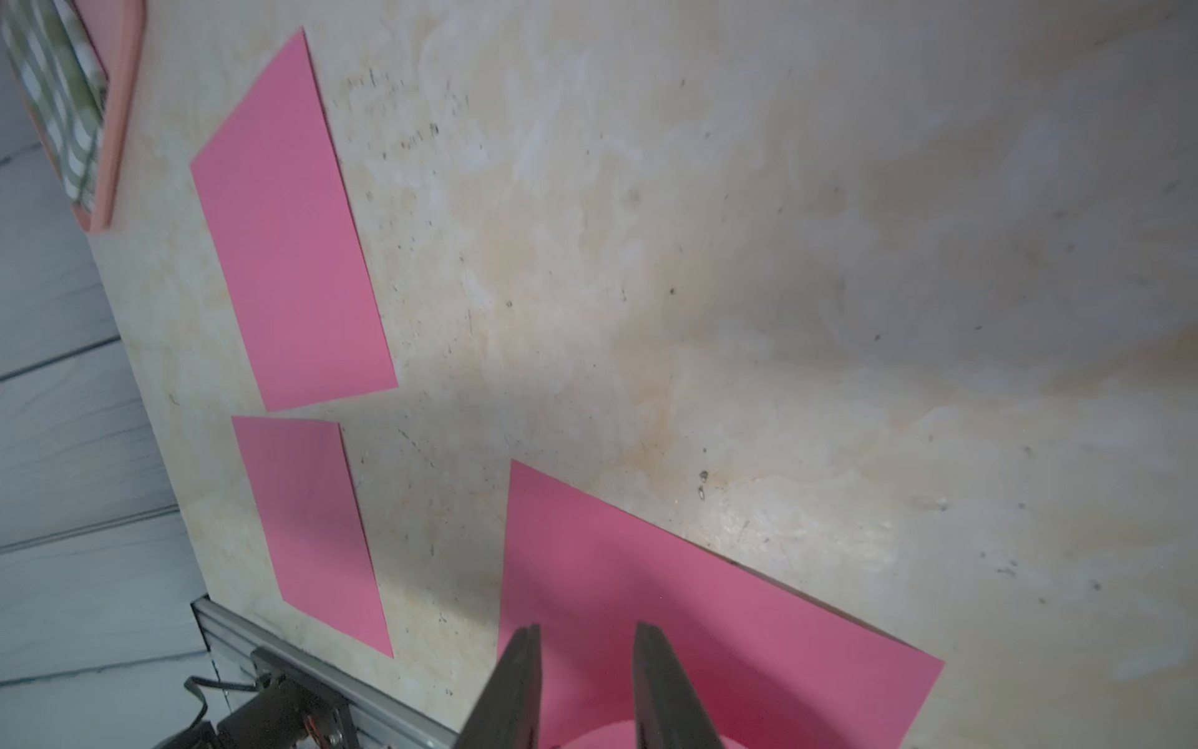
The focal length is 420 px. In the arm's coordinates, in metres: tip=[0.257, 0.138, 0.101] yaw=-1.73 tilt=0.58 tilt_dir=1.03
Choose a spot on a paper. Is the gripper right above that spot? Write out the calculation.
Paper: at (264, 170)
Going straight down, the gripper lands at: (709, 474)
Error right in the image ≈ -0.309 m
Error up in the image ≈ 0.135 m
Image right, in the arm's axes = (cos(yaw), sin(yaw)) = (cos(-1.73), sin(-1.73)) = (-0.159, -0.987)
Image up, in the arm's axes = (-sin(yaw), cos(yaw)) = (0.987, -0.159)
Move = error right × image right + error up × image up = -0.309 × (-0.159, -0.987) + 0.135 × (0.987, -0.159) = (0.182, 0.284) m
New position = tip + move = (0.257, 0.138) + (0.182, 0.284) = (0.439, 0.422) m
Distance to move = √(0.182² + 0.284²) = 0.337 m
Lined up (within 0.02 m)? 0.337 ≥ 0.02, so no
